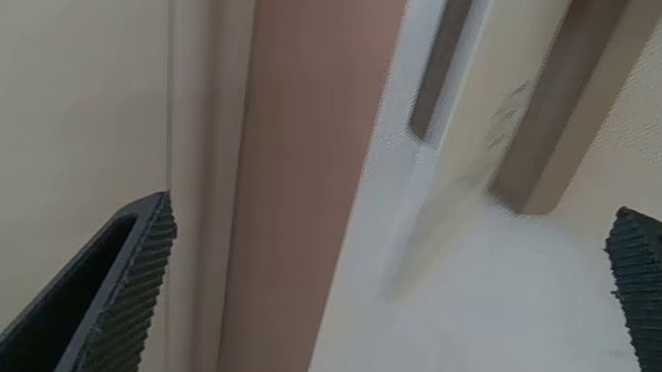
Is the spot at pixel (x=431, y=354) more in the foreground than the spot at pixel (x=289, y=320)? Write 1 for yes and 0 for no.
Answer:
1
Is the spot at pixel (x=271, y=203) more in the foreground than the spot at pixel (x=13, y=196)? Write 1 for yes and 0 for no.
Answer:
0
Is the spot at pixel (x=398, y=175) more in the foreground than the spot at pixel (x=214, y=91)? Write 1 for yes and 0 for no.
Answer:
1
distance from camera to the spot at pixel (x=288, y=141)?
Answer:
Approximately 666 millimetres.
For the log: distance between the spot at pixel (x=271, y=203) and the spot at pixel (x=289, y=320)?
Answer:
Approximately 146 millimetres.
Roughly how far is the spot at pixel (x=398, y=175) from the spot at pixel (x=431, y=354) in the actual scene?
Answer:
Approximately 105 millimetres.
